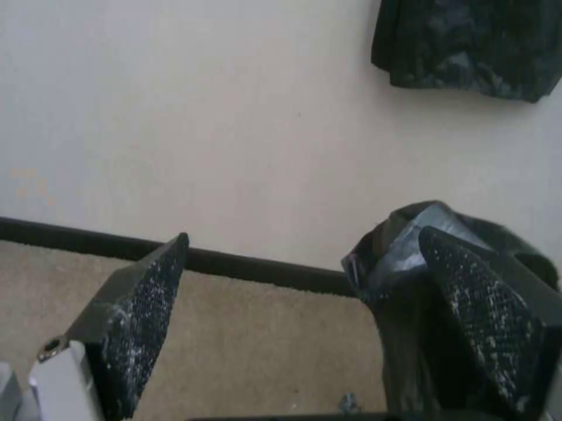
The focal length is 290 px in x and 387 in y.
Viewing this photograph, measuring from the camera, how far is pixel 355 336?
0.64 meters

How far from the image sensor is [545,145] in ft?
1.70

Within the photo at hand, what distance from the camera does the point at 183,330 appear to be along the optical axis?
60.1 centimetres

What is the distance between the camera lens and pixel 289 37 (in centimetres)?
46.1

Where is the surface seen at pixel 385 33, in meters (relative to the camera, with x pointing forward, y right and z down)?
(0.428, 0.155, -0.205)

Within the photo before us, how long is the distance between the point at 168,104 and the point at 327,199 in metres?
0.34

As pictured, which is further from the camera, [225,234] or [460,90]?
[225,234]

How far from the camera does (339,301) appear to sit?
0.69 metres

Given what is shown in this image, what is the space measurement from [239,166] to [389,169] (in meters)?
0.30

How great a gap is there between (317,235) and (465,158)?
0.32 m

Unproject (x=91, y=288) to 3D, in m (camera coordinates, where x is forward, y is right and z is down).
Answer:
(0.638, -0.433, 0.127)

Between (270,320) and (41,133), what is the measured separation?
0.55 metres

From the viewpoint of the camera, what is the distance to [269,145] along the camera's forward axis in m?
0.56

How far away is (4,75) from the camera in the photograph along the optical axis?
20.16 inches

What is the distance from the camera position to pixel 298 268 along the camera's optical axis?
0.69m

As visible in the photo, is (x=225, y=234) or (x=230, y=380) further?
(x=225, y=234)

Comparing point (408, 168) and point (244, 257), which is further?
point (244, 257)

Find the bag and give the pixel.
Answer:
[397, 258]
